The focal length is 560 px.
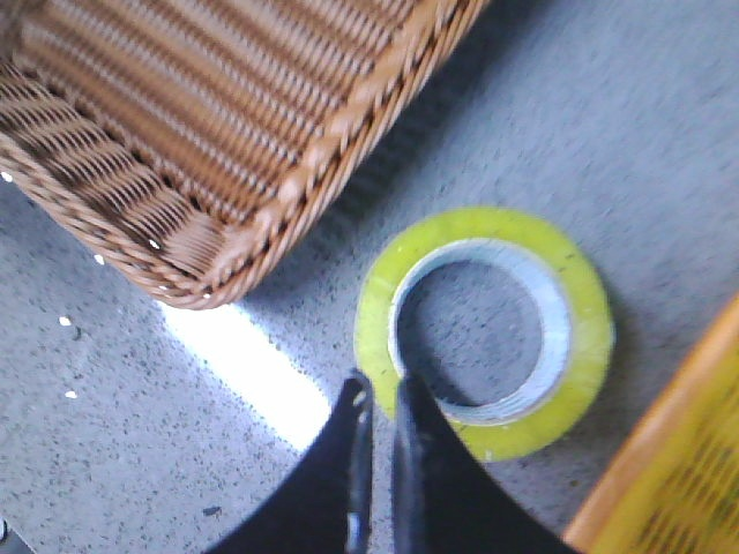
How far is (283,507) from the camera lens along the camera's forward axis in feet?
0.235

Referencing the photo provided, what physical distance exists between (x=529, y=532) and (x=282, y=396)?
240mm

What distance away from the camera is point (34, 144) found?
0.875 feet

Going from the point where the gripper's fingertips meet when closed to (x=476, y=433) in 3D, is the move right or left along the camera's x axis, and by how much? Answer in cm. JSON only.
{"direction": "right", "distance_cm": 4.3}

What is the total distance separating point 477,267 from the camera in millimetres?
297

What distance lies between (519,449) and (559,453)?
0.173 ft

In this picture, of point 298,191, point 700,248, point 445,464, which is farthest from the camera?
point 700,248

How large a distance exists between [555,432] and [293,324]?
13.9cm

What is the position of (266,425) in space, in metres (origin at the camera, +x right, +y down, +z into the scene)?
(-0.056, 0.083, 0.294)

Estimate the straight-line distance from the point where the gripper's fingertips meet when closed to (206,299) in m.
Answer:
0.140

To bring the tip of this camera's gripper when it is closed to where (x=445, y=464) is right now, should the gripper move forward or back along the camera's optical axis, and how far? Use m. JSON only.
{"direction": "back", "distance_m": 0.036}

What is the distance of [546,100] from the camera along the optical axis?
0.997ft

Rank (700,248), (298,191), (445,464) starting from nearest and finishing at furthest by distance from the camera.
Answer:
(445,464) → (298,191) → (700,248)

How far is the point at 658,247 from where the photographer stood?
0.953ft

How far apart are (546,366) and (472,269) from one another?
61 millimetres

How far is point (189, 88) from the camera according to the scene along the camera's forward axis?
1.002ft

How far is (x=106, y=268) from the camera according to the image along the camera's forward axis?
310mm

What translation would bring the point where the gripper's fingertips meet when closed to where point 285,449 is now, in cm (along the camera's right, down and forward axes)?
(-4.6, 6.3, 17.4)

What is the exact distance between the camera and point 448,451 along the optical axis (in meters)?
0.084

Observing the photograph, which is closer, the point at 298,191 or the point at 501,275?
the point at 298,191

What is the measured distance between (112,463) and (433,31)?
26.5 cm

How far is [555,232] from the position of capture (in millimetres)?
252

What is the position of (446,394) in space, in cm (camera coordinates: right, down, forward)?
(3.7, 6.6, 29.0)

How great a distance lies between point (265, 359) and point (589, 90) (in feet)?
0.733

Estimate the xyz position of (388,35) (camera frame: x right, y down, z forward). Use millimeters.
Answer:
(8, -122, 300)

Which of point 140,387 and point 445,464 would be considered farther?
point 140,387

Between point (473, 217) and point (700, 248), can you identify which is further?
point (700, 248)
